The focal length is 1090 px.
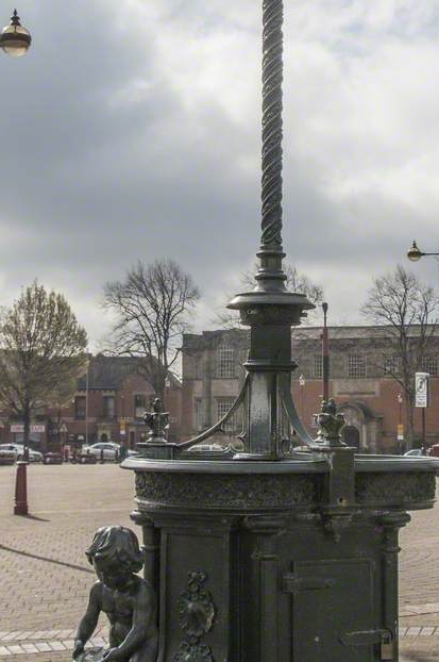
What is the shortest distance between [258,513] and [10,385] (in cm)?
6442

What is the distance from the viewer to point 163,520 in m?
3.88

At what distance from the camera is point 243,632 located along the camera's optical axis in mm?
3725

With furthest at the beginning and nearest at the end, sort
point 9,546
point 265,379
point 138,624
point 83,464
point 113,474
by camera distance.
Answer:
point 83,464 → point 113,474 → point 9,546 → point 265,379 → point 138,624

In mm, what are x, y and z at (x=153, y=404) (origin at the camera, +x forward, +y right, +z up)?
(4697, -284, -319)

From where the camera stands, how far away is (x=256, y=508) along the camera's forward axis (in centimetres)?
364

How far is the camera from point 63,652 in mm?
8659

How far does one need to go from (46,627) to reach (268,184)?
21.3 feet

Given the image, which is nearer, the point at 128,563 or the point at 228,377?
the point at 128,563

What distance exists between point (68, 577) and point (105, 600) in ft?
31.8

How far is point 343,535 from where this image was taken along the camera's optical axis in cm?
384

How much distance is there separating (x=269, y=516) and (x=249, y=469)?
0.18m

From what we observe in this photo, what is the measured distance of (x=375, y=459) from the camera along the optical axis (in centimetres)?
448

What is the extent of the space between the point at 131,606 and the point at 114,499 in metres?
21.7

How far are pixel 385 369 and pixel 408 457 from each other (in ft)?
230

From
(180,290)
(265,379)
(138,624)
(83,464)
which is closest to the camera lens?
(138,624)

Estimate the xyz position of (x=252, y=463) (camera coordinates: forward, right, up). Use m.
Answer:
(3.67, 0.11, -0.45)

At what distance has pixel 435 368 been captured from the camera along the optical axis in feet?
235

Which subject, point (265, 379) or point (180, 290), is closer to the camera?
point (265, 379)

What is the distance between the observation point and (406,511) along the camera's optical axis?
4.36m

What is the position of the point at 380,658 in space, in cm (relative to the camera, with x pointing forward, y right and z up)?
(388, 57, -116)

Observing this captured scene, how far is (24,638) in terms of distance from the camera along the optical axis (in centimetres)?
925
